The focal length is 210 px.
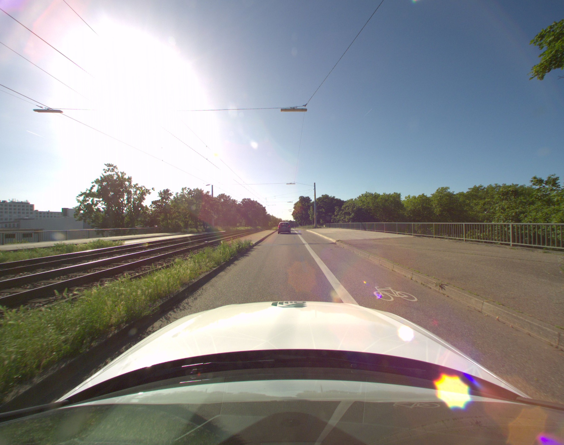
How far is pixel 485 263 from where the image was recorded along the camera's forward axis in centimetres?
615

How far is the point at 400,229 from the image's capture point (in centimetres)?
1757

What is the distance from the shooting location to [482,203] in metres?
11.0

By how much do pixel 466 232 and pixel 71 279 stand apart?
1604 centimetres

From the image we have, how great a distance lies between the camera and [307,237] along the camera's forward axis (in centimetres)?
1937

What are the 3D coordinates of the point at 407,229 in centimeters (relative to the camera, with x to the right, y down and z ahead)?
(958, 65, 1671)

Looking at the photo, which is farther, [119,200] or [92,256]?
[119,200]

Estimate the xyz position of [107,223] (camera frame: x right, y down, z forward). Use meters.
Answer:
(-44.18, 0.50, 52.28)

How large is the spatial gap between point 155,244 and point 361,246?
37.8ft

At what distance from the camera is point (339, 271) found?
6392 millimetres

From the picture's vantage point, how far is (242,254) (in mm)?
9851

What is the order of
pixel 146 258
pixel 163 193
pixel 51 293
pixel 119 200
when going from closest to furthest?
pixel 51 293 < pixel 146 258 < pixel 163 193 < pixel 119 200

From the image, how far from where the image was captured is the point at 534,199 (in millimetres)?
10169

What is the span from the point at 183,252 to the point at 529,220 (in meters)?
14.7

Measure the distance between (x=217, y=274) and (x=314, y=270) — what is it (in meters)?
2.89

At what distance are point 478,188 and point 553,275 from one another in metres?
99.2

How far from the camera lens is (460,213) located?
189ft

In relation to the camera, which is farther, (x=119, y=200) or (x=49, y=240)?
(x=119, y=200)

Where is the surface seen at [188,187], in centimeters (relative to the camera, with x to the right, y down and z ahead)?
(-1976, -675, 4280)

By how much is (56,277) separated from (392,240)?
14.5m

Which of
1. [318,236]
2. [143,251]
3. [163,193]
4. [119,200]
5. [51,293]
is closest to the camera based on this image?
[51,293]

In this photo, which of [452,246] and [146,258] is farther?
[452,246]

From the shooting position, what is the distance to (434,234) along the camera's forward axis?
13715mm
